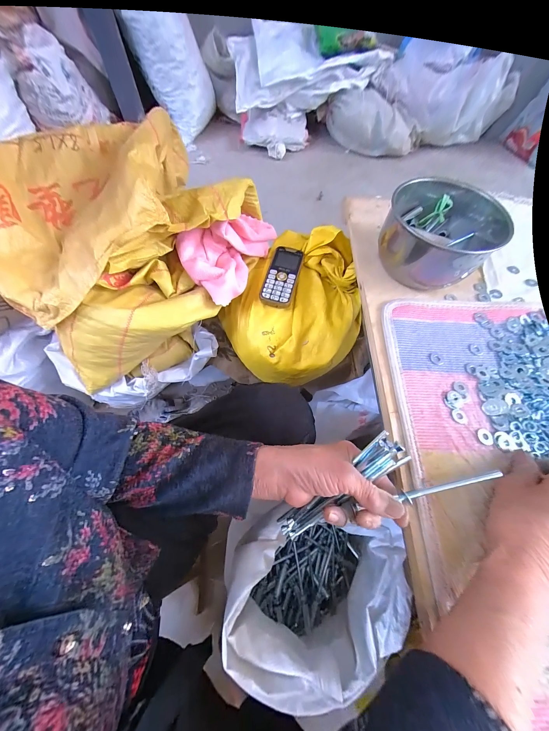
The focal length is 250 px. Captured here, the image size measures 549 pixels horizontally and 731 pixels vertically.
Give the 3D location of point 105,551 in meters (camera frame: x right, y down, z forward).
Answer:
(-0.159, 0.175, 0.232)

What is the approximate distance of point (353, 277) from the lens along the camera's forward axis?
0.47 m

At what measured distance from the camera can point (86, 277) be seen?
13.51 inches

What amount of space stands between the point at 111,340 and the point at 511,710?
0.55 meters

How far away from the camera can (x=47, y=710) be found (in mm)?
150

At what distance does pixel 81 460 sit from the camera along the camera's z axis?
24.6 centimetres

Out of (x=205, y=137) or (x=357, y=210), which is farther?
(x=205, y=137)

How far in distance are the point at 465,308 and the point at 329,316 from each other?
0.694 feet

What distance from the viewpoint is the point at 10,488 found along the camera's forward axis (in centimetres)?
17.1

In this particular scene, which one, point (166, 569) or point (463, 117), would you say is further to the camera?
point (463, 117)

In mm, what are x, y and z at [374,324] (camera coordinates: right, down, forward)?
(150, -62, 373)

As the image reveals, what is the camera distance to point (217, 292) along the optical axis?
0.41 meters

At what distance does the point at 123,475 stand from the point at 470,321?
517 millimetres

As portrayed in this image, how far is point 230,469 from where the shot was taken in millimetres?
259

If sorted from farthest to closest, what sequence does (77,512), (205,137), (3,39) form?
(205,137)
(3,39)
(77,512)

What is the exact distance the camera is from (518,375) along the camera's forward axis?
0.34m

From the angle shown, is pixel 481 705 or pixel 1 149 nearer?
pixel 481 705

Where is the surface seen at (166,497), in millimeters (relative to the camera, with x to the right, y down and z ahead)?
(-119, 147, 275)

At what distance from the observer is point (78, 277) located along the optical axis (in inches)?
13.71

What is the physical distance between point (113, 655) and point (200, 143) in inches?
84.09

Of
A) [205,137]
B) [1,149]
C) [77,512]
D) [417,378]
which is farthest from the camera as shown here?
[205,137]

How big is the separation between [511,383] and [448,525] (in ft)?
0.69

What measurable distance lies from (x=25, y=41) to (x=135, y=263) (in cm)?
135.2
